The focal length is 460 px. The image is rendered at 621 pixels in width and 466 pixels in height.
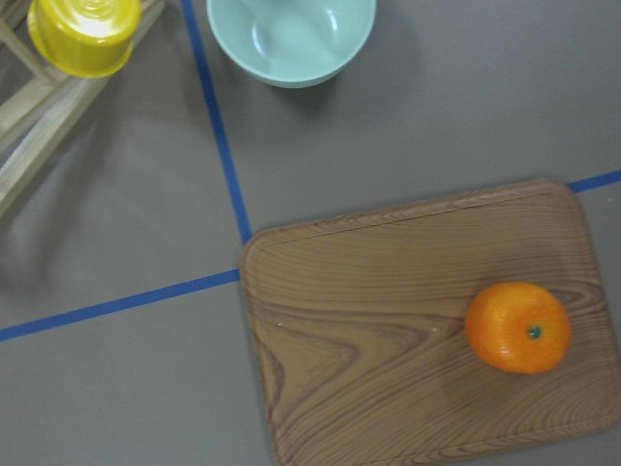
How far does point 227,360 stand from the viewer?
39.5 centimetres

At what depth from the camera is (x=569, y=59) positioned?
0.411 meters

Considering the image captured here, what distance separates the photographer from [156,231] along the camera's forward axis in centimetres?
41.1

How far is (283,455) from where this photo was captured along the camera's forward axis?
38.3 cm

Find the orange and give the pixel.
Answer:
(518, 327)

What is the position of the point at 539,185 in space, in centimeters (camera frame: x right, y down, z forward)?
(19.6, -4.0, 39.4)

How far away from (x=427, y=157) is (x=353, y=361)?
0.188 meters

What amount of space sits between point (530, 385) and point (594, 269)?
0.109 meters

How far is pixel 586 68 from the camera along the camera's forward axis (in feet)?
1.342

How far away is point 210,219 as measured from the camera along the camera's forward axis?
1.345 feet

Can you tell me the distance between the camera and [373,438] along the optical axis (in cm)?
37.5

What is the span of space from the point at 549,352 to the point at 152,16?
0.441m

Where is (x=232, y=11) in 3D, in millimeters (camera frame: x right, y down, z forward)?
(-67, -191, 396)

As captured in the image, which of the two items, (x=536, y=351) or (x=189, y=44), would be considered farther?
(x=189, y=44)

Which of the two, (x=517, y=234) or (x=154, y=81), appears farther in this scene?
(x=154, y=81)

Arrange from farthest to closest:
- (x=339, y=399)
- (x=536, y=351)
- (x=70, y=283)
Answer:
(x=70, y=283), (x=339, y=399), (x=536, y=351)

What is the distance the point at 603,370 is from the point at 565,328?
0.193ft

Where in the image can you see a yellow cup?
(85, 28)

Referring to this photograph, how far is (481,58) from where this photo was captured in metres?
0.414
